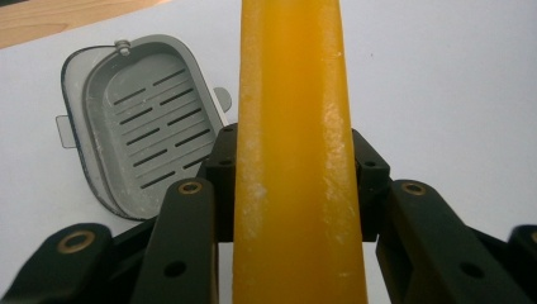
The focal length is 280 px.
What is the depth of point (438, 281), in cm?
5.0
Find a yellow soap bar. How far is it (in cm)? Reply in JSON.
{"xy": [296, 256], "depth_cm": 6.8}
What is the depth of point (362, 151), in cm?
9.0
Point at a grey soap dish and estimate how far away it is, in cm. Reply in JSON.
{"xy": [146, 117], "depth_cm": 18.8}
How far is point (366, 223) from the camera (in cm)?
8.6
